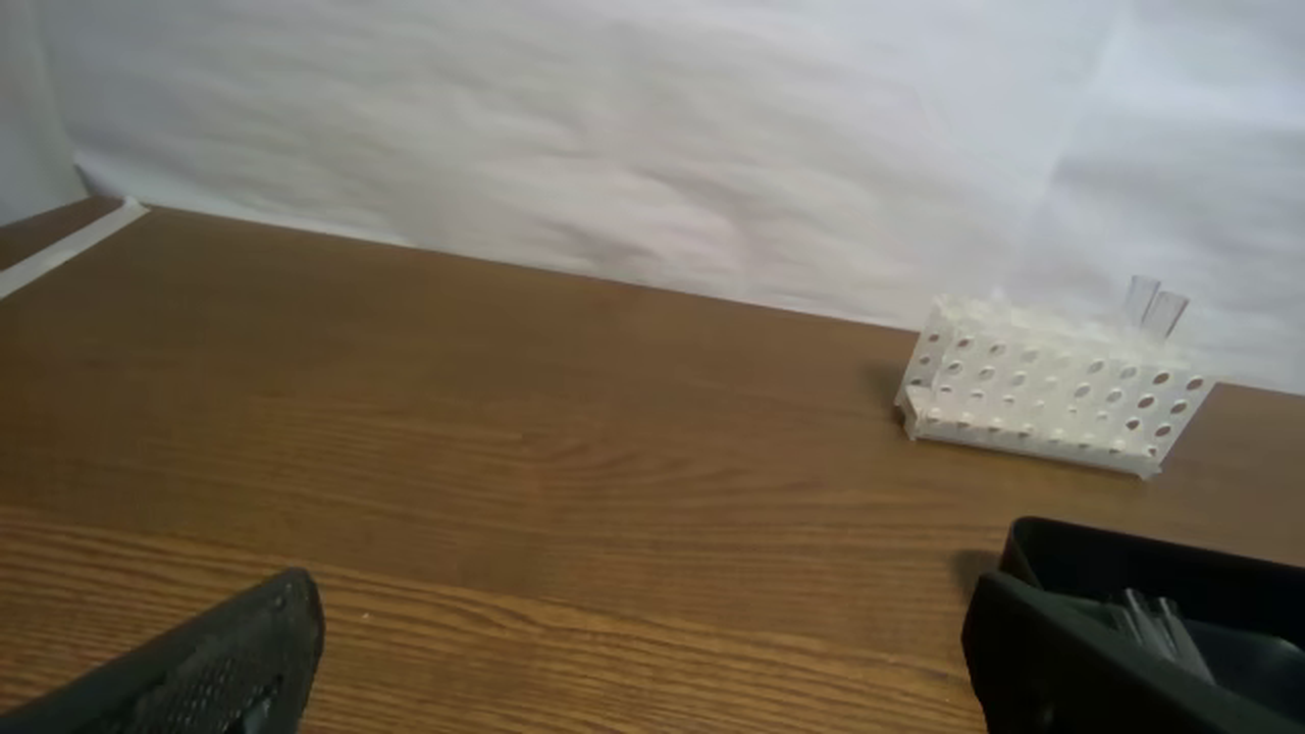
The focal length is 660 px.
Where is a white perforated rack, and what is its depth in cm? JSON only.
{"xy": [1034, 384], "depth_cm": 44.9}
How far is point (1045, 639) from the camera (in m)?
0.076
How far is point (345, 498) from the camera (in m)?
0.345
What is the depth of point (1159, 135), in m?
0.535
